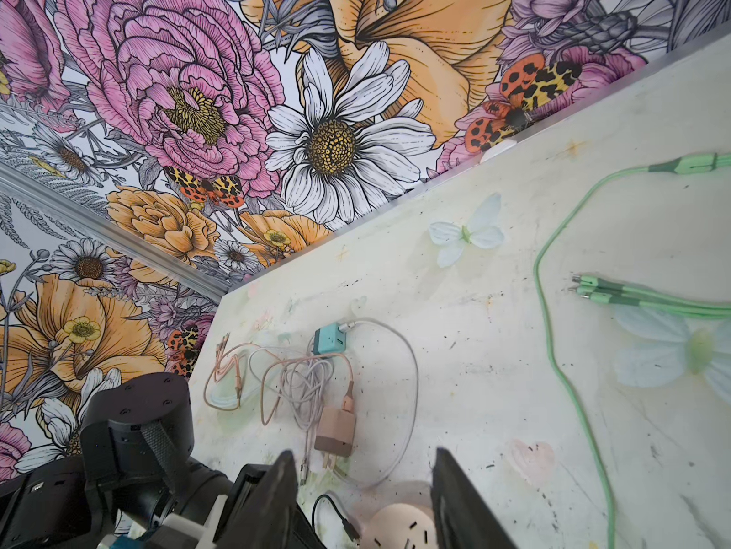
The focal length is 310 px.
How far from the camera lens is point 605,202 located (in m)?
0.311

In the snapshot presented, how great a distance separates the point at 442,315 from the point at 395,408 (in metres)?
0.116

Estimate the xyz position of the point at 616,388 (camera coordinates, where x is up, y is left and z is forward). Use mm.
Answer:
(-83, -193, 234)

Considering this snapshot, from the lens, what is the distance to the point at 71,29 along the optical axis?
0.442 metres

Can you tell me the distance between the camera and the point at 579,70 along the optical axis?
0.394 metres

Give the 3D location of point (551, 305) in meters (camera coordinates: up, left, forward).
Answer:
(-0.029, -0.179, 0.295)

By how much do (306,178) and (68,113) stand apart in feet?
1.390

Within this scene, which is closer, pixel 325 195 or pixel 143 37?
pixel 143 37

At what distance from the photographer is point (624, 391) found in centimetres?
23.0

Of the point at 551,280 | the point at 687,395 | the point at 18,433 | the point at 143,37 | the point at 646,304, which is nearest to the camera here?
the point at 687,395

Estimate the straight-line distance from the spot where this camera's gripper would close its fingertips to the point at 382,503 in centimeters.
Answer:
27.3

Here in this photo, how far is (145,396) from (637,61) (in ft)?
2.022

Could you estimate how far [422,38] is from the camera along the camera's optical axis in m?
0.388

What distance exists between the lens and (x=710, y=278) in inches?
9.11

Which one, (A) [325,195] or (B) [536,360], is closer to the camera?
(B) [536,360]

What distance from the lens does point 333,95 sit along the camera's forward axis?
0.457 meters

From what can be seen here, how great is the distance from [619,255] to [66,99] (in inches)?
32.17

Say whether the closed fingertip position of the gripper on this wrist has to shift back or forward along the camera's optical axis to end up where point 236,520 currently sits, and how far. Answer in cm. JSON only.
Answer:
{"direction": "back", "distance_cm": 2.9}

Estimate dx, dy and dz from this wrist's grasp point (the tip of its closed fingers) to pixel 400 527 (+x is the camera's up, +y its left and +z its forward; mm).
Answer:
(-151, -32, 166)

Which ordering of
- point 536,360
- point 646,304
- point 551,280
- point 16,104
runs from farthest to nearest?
1. point 16,104
2. point 551,280
3. point 536,360
4. point 646,304

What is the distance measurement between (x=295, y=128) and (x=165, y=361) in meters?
0.691

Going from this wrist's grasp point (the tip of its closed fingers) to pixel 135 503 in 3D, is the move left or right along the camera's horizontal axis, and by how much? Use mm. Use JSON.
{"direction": "left", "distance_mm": 193}

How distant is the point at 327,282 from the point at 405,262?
17.8cm

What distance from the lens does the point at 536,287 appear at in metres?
0.314

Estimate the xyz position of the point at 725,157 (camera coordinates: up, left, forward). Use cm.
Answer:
(8.9, -29.3, 25.8)

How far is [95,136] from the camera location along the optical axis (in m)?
0.582

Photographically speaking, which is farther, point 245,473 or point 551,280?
point 551,280
